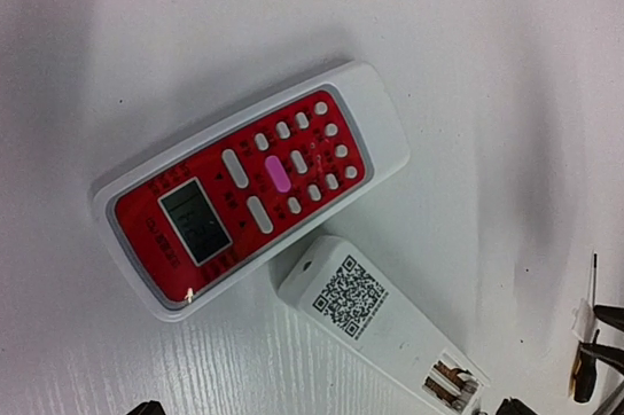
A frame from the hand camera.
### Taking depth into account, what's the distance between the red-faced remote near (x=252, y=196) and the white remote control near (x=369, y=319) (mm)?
72 mm.

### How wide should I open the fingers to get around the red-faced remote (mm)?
51 mm.

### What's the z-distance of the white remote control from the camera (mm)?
164 mm.

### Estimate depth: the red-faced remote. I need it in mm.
138 mm.

